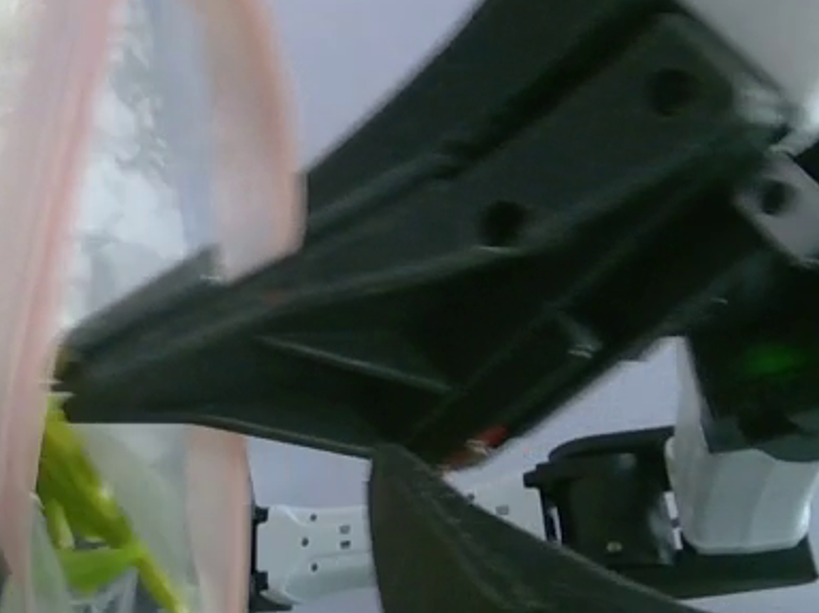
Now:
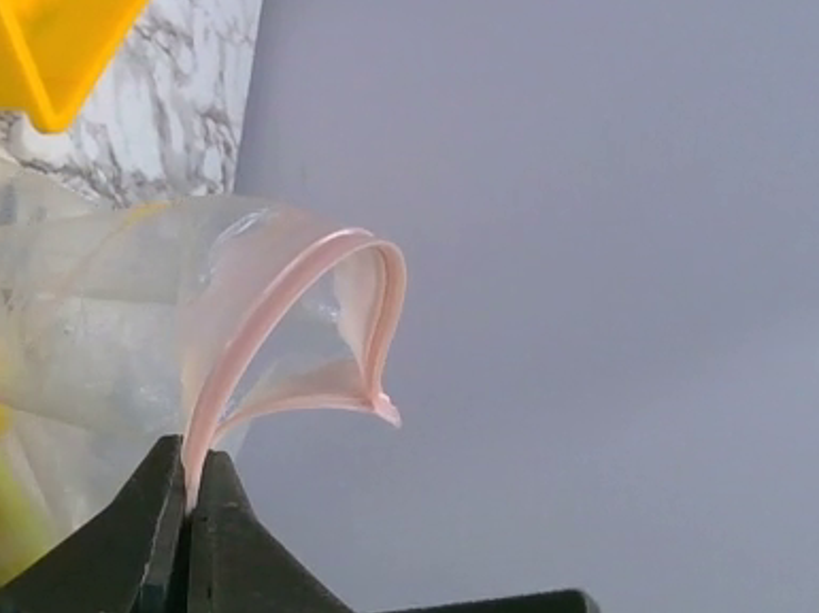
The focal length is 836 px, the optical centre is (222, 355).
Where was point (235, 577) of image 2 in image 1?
on the gripper
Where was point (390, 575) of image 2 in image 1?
hidden
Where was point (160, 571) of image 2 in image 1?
on the gripper
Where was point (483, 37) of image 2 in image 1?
out of view
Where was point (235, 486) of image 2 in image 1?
on the gripper
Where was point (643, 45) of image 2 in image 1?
out of view
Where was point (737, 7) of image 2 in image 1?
out of view
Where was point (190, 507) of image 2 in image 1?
on the gripper
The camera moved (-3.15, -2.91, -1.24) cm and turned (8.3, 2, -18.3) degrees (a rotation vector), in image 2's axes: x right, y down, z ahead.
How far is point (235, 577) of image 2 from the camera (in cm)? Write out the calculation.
Match in image 1: it moves with the camera, so can't triangulate
Depth by eye ≈ 8.3 cm
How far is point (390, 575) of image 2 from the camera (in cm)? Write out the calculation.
Match in image 1: hidden, so can't triangulate
Depth by eye ≈ 86.4 cm
